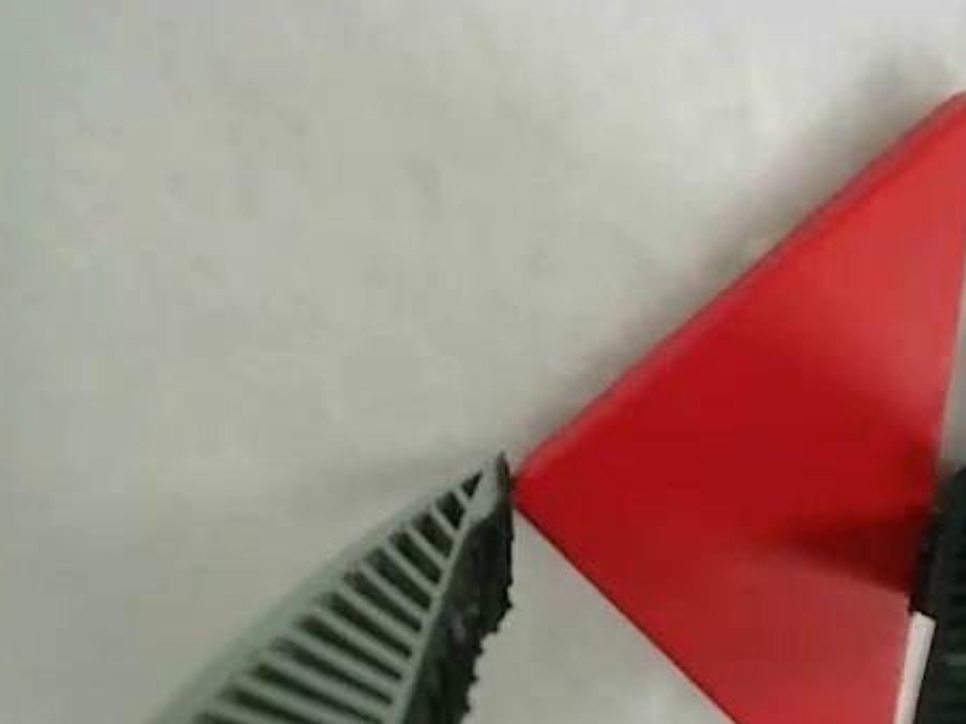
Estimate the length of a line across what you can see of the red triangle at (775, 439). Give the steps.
Physical span: about 4.1 cm
Opposite edges: (589, 407), (936, 468)
Span in pixels = sqrt((936 - 589)^2 + (468 - 407)^2) = 352 px
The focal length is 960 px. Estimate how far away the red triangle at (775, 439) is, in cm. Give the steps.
Distance from the camera = focal length * physical span / span in pixels = 960 * 4.1 / 352 = 11.2 cm
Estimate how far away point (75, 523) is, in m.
0.128
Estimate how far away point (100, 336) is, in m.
0.120
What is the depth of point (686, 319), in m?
0.114
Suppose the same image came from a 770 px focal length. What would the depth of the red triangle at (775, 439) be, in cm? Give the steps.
Distance from the camera = focal length * physical span / span in pixels = 770 * 4.1 / 352 = 9.0 cm
